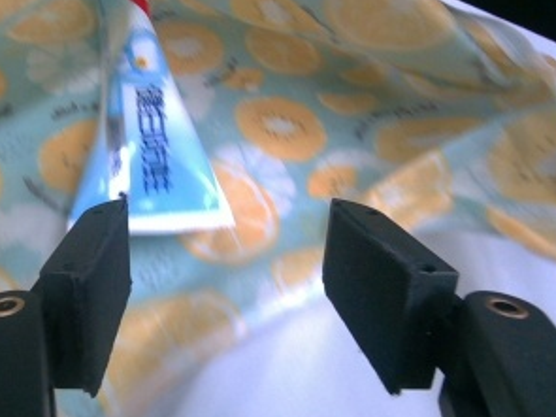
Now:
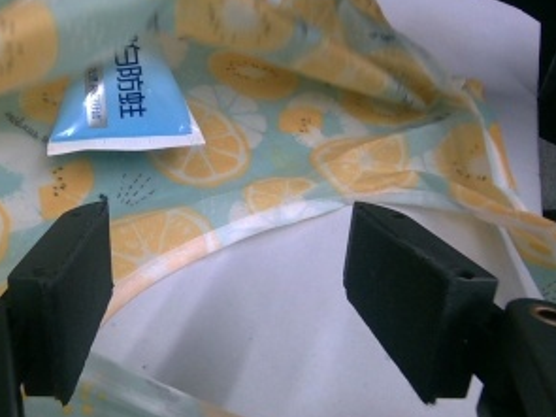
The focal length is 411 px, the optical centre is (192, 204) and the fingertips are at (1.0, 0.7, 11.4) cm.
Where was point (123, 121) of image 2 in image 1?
[148, 197]
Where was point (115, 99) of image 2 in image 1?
[140, 172]
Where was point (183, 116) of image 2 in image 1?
[211, 189]
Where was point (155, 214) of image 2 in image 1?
[179, 301]
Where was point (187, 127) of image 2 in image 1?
[213, 200]
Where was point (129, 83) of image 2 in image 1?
[155, 154]
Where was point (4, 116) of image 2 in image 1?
[23, 182]
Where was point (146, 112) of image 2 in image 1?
[172, 188]
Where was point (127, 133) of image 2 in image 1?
[152, 211]
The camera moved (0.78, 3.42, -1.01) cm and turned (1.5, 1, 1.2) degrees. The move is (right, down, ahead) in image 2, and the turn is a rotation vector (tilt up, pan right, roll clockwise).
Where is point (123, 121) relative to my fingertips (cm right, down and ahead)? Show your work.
Same point in image 1: (148, 197)
Lens distortion: small
Without the rotation = (148, 197) rotated by (-1.5, -1, -1.2) degrees = (141, 209)
Disparity in y = 209 - 121 = 88 px
Pixels from centre = 209 - 204 = 5 px
Depth = (focal length · move down - pixels from centre · move ahead) / disparity = (411 · 3.42 - 5 · (-1.01)) / 88 = (1405.62 - (-5.05)) / 88 = 1410.67 / 88 = 16.0 cm
Right of the camera = (x - centre x) · depth / focal length = (123 - 192) · 16.0 / 411 = -2.7 cm
Down from the camera = (y - centre y) · depth / focal length = (121 - 204) · 16.0 / 411 = -3.2 cm
Offset = (right, down, depth) - fingertips = (-2.7, -3.2, 16.0) - (1.0, 0.7, 11.4) = (-3.7, -3.9, 4.6) cm
Between the fingers? no
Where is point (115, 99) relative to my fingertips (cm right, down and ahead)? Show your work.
Same point in image 1: (140, 172)
Lens distortion: small
Without the rotation = (140, 172) rotated by (-1.5, -1, -1.2) degrees = (132, 184)
Disparity in y = 184 - 99 = 85 px
Pixels from centre = 184 - 204 = -20 px
Depth = (focal length · move down - pixels from centre · move ahead) / disparity = (411 · 3.42 - (-20) · (-1.01)) / 85 = (1405.62 - 20.2) / 85 = 1385.42 / 85 = 16.3 cm
Right of the camera = (x - centre x) · depth / focal length = (115 - 192) · 16.3 / 411 = -3.1 cm
Down from the camera = (y - centre y) · depth / focal length = (99 - 204) · 16.3 / 411 = -4.2 cm
Offset = (right, down, depth) - fingertips = (-3.1, -4.2, 16.3) - (1.0, 0.7, 11.4) = (-4.1, -4.9, 4.9) cm
Between the fingers? no
